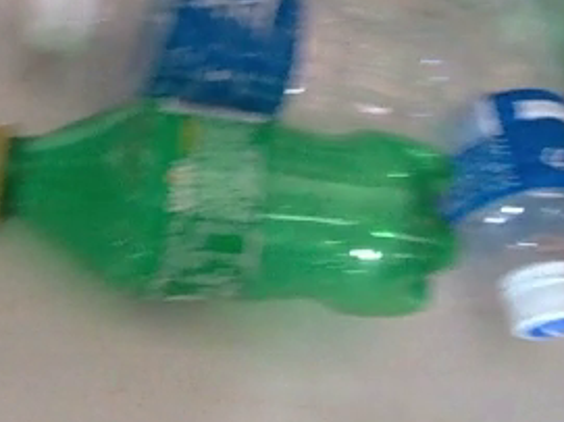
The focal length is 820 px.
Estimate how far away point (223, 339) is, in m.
0.28
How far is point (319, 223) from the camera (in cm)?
24.2
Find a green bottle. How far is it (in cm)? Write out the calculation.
Position in the image: (182, 204)
Edges: (182, 295), (207, 114)
Apparent span = sqrt((207 - 182)^2 + (295 - 114)^2) = 183 px
Real span ≈ 5.4 cm
Distance = focal length * real span / apparent span = 820 * 5.4 / 183 = 24.2 cm
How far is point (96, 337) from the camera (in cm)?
25.5
